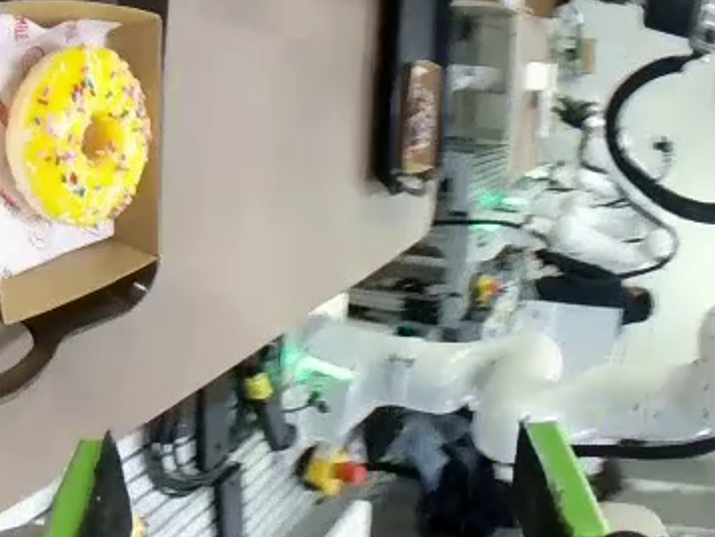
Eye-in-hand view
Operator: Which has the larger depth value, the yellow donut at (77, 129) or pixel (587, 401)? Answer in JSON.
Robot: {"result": "pixel (587, 401)"}
